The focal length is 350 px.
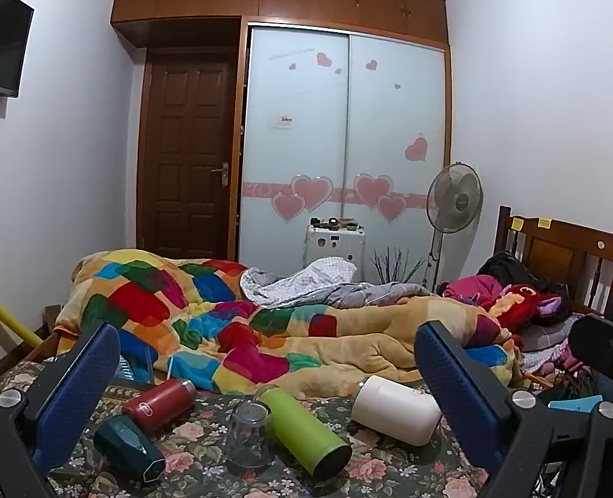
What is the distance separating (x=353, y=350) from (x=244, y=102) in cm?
188.4

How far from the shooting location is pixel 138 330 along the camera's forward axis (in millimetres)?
813

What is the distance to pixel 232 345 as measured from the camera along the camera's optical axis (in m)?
0.900

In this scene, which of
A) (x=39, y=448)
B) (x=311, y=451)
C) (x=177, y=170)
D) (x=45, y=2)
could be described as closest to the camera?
(x=39, y=448)

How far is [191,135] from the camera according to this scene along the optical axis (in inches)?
109.46

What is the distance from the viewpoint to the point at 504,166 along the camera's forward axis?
69.83 inches

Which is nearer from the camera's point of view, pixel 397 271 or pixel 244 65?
pixel 244 65

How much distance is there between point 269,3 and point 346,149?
3.917 ft

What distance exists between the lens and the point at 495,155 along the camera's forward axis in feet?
6.120

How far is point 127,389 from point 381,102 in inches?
91.54

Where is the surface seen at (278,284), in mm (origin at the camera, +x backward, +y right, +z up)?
(-1328, -104, -133)

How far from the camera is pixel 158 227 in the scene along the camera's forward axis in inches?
114.83

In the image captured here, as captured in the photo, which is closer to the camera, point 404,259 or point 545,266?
point 545,266

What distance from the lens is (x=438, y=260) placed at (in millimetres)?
2547

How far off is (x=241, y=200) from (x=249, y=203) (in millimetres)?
59

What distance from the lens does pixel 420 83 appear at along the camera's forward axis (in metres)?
2.303

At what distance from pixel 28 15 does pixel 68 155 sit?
0.963m

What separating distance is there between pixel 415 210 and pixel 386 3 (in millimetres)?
1584

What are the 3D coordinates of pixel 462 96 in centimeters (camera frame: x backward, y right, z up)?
(-219.0, 114.7, 105.7)

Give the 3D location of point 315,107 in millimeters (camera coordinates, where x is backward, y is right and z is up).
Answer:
(-2279, 75, 965)

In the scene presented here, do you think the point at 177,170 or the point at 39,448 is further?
the point at 177,170

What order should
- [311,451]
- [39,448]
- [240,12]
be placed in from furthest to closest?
[240,12]
[311,451]
[39,448]

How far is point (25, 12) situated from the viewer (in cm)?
89.7
